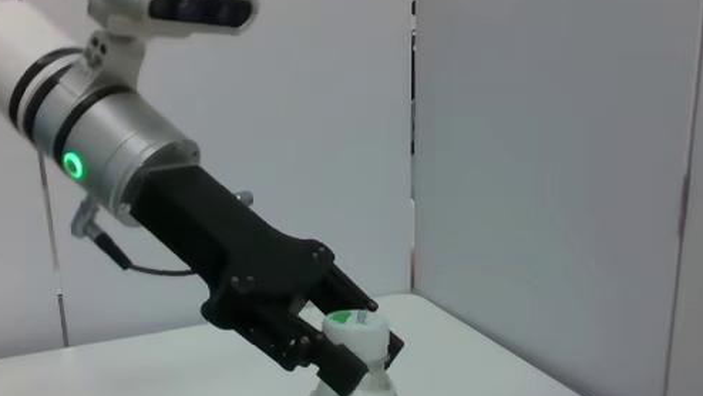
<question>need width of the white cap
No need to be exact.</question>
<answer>Approx. 33 millimeters</answer>
